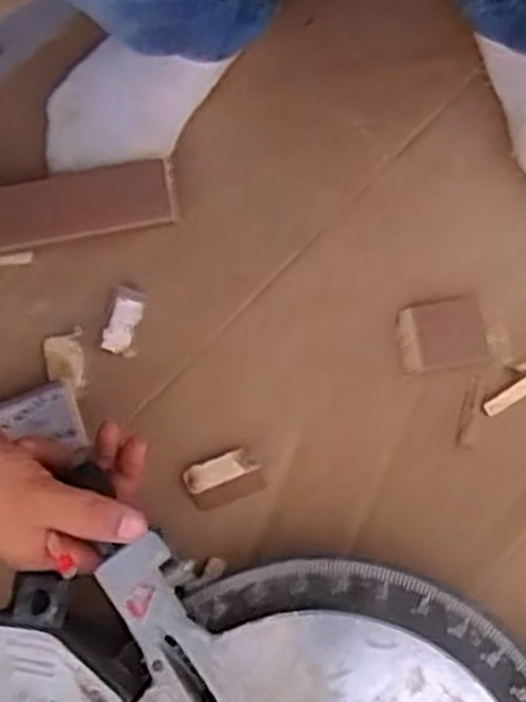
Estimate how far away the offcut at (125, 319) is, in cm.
60.7
